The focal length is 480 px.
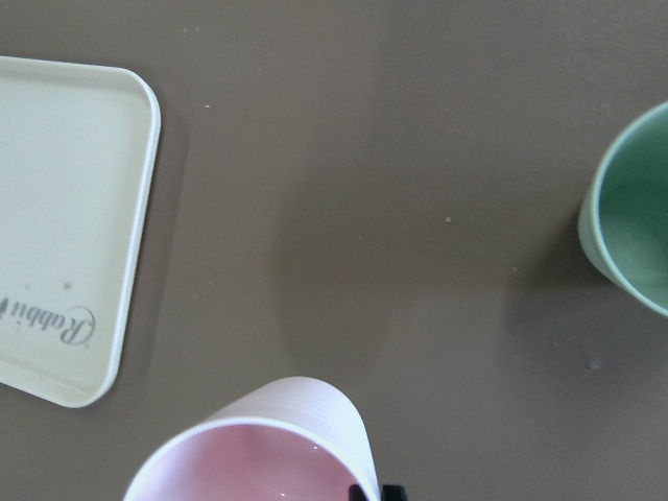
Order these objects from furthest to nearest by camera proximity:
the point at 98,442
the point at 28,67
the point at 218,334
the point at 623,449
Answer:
the point at 28,67 → the point at 98,442 → the point at 218,334 → the point at 623,449

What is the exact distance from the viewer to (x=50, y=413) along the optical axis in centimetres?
33.3

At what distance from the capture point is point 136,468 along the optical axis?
1.028ft

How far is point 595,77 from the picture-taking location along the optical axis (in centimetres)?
23.9

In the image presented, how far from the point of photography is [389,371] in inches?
10.44

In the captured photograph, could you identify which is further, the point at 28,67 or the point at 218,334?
the point at 28,67

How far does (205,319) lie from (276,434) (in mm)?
108

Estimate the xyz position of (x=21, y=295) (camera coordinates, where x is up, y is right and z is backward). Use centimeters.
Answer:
(-3.3, -22.2, -34.1)

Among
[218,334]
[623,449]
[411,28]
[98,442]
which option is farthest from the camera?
[98,442]

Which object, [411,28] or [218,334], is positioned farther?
[218,334]

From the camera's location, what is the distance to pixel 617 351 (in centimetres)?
23.3

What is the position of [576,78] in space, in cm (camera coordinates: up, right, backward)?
(8.5, 12.1, -24.1)

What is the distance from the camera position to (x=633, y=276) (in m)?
0.231

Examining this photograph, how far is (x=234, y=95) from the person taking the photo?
0.297m

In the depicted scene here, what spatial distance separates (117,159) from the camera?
1.048 ft

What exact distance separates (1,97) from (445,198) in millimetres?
328

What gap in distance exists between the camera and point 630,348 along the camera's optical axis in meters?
0.232

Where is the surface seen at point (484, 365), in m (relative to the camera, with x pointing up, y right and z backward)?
(-0.061, 0.078, -0.251)

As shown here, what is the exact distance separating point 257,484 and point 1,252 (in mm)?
271

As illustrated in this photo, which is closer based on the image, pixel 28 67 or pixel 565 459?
pixel 565 459

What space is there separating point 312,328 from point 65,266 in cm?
18.2

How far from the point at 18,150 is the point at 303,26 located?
0.226m

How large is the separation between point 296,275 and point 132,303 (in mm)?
117
